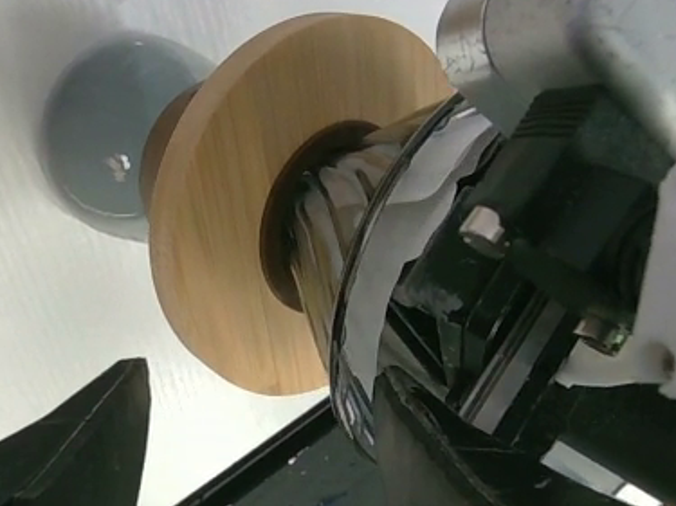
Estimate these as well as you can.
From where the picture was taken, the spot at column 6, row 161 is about 280 millimeters away.
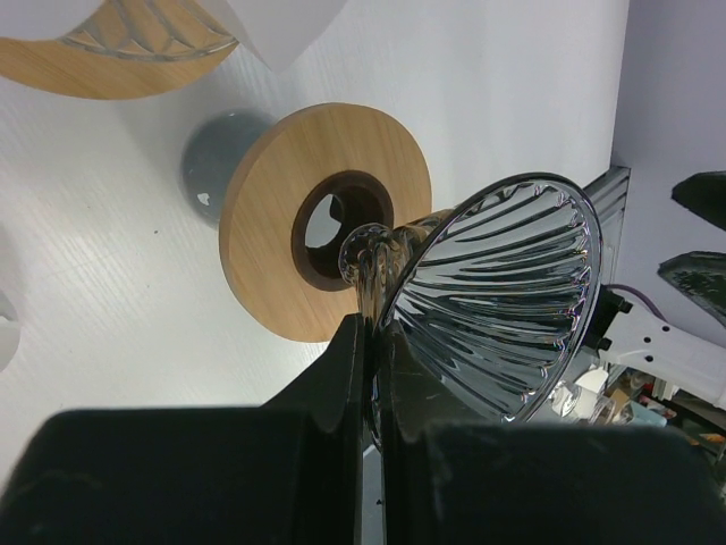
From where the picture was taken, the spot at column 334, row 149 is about 196 millimeters away.
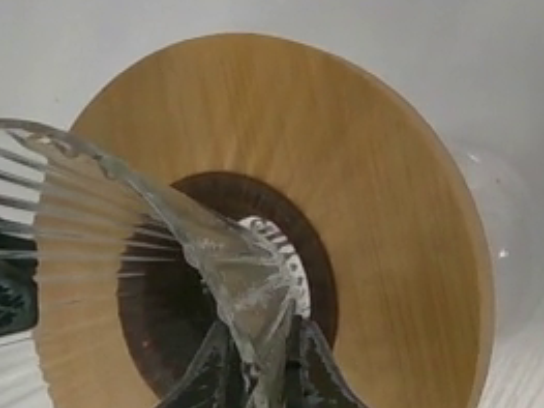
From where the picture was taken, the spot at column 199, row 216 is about 159 millimeters away.
